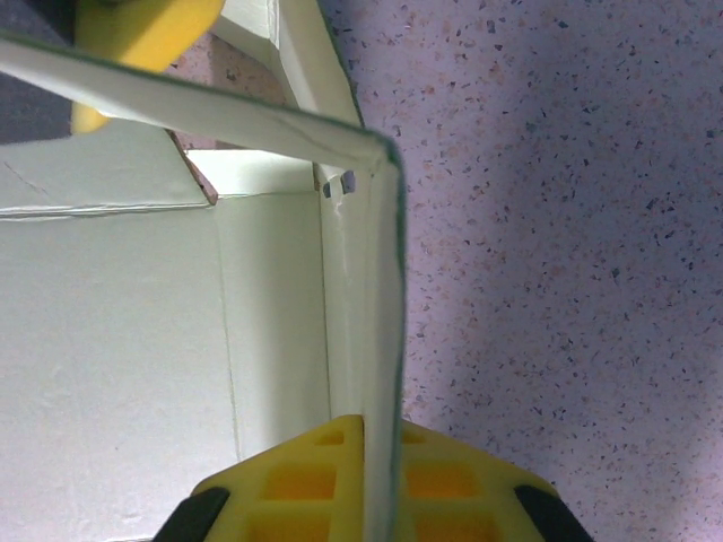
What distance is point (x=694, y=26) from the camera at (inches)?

Roughly 6.8 in.

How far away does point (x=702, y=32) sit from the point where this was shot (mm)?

Somewhere near 173 mm.

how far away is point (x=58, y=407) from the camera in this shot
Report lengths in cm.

Point (x=58, y=407) sits about 17.4 cm away.

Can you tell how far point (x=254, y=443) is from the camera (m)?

Roughly 0.184 m from the viewpoint.

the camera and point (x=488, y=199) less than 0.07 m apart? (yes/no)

No.

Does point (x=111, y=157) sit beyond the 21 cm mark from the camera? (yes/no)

No.

